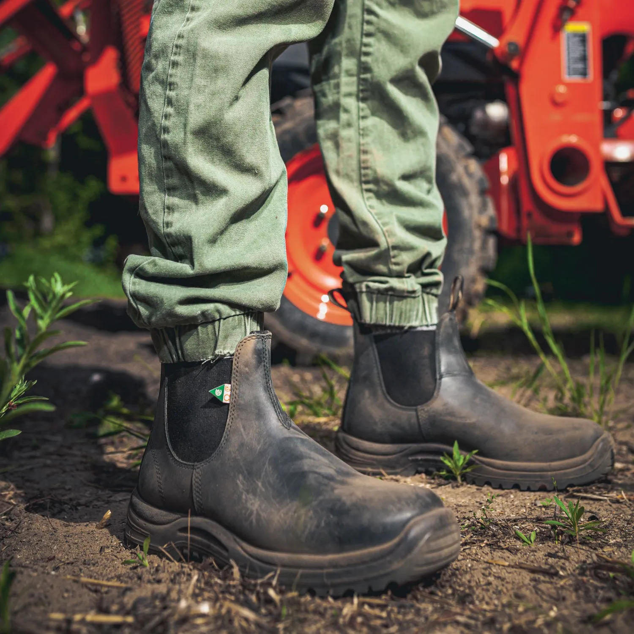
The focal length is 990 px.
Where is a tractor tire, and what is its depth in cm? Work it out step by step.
Position in the image: (458, 220)
Endpoints: (264, 317), (485, 178)
Size in the image = √((485 − 264)² + (317 − 178)²) = 261 px
Physical size ≈ 47.5 cm
Depth = focal length × physical size / size in the image = 990 × 47.5 / 261 = 180.2 cm
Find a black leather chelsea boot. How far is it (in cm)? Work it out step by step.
Position in the image: (275, 493)
Endpoints: (151, 434), (442, 566)
Size in the image = √((442 − 151)² + (566 − 434)²) = 320 px
Physical size ≈ 28.7 cm
Depth = focal length × physical size / size in the image = 990 × 28.7 / 320 = 88.8 cm
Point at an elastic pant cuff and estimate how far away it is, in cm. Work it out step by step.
Position in the image: (204, 338)
Endpoints: (156, 349), (262, 324)
Size in the image = √((262 − 156)² + (349 − 324)²) = 109 px
Physical size ≈ 10.0 cm
Depth = focal length × physical size / size in the image = 990 × 10.0 / 109 = 90.8 cm
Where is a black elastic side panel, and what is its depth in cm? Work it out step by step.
Position in the image: (196, 408)
Endpoints: (192, 461), (200, 362)
Size in the image = √((200 − 192)² + (461 − 362)²) = 99 px
Physical size ≈ 9.2 cm
Depth = focal length × physical size / size in the image = 990 × 9.2 / 99 = 92.0 cm
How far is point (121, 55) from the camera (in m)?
1.960
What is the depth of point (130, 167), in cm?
191.6
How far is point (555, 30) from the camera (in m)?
1.874
